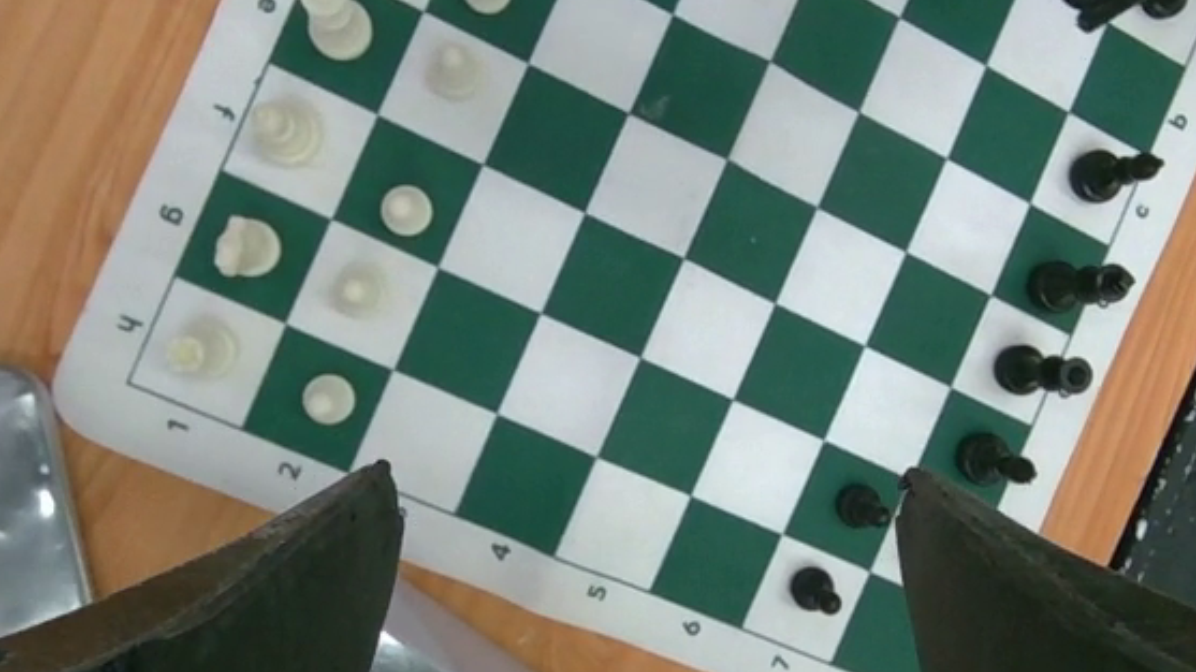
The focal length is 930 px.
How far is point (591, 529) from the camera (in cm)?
32.2
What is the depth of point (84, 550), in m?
0.294
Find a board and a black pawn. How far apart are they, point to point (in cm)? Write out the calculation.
Board: pixel (744, 174), depth: about 32.3 cm
Black pawn: pixel (1104, 170), depth: about 33.5 cm
Difference in the image plane: about 13.2 cm
Depth difference = 33.5 - 32.3 = 1.2 cm
Total distance = sqrt(difference in the image plane^2 + depth difference^2) = sqrt(13.2^2 + 1.2^2) = 13.3 cm
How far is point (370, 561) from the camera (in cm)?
13.3
